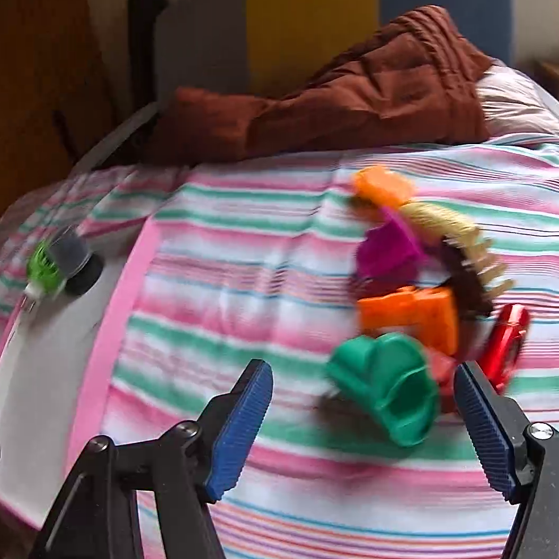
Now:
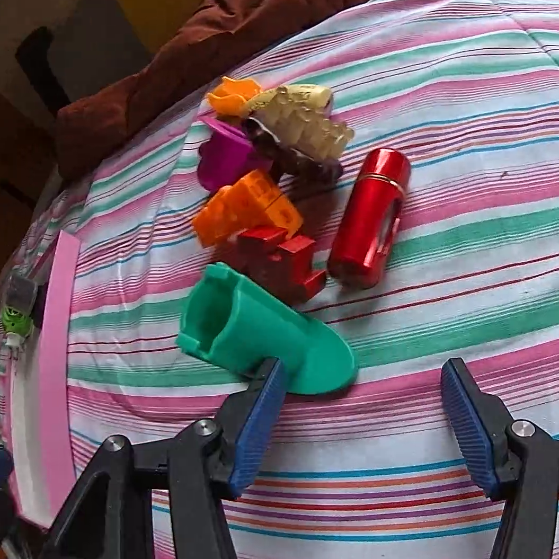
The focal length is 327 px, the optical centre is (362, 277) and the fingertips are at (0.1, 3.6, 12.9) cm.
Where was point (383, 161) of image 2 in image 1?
[519, 314]
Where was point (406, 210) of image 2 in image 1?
[527, 355]
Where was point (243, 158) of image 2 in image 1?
[404, 256]
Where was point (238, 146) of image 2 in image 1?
[407, 246]
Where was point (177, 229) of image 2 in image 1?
[311, 291]
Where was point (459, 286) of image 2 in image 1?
[555, 416]
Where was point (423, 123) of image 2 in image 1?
[542, 288]
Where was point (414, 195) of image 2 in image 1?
[533, 344]
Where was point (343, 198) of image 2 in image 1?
[482, 331]
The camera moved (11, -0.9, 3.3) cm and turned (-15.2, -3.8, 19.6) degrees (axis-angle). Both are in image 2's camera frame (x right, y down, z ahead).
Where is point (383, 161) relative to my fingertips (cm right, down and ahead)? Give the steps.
Match in image 1: (519, 314)
Lens distortion: too large to triangulate
Depth ≈ 15.0 cm
Right of the camera ≈ 1.0 cm
Down from the camera ≈ -5.5 cm
Offset = (right, down, depth) - fingertips = (1.0, -5.5, 15.0) - (0.1, 3.6, 12.9) = (0.9, -9.1, 2.1) cm
Would the fingertips close on that exact spot? no
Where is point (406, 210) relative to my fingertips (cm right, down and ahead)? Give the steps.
Match in image 1: (527, 355)
Lens distortion: too large to triangulate
Depth ≈ 16.4 cm
Right of the camera = (x - centre x) × depth / focal length = (406 - 362) × 16.4 / 327 = 2.2 cm
Down from the camera = (y - centre y) × depth / focal length = (210 - 277) × 16.4 / 327 = -3.4 cm
Offset = (right, down, depth) - fingertips = (2.2, -3.4, 16.4) - (0.1, 3.6, 12.9) = (2.1, -7.0, 3.5) cm
Would the fingertips close on that exact spot? no
